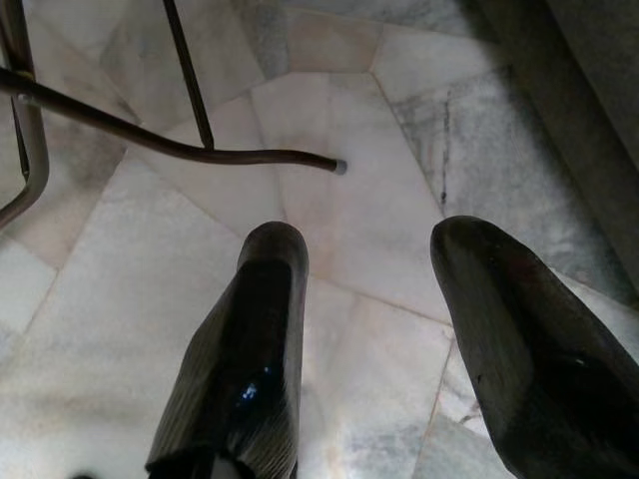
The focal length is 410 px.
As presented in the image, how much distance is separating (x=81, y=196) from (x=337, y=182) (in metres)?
0.443

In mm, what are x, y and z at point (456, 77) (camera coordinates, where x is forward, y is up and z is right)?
(766, 304, 258)

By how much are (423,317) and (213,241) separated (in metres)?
0.366

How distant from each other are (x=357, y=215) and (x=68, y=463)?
57.8 centimetres

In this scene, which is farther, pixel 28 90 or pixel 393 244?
pixel 393 244

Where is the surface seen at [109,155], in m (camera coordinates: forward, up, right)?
(0.705, 0.143, -0.376)

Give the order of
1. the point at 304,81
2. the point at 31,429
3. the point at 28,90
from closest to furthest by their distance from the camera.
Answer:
the point at 28,90
the point at 31,429
the point at 304,81

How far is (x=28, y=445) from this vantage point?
591 mm

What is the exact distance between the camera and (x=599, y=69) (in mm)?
491

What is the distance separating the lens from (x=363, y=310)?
2.120 feet

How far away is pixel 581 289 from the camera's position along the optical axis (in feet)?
2.169

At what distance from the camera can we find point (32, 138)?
0.443 meters

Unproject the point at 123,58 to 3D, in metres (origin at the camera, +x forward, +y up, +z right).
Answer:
(0.780, 0.348, -0.390)

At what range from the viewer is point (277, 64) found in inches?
30.52

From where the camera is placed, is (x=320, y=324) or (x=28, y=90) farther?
(x=320, y=324)

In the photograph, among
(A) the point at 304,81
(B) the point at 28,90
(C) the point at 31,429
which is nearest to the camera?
(B) the point at 28,90

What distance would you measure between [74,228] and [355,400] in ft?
1.778

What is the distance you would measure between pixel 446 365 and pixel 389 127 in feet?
1.380

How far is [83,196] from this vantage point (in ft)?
2.245

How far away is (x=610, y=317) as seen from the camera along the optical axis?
0.649 m

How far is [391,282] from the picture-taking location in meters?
0.657

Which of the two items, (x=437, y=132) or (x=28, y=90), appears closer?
(x=28, y=90)

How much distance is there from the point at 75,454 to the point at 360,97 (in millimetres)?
746
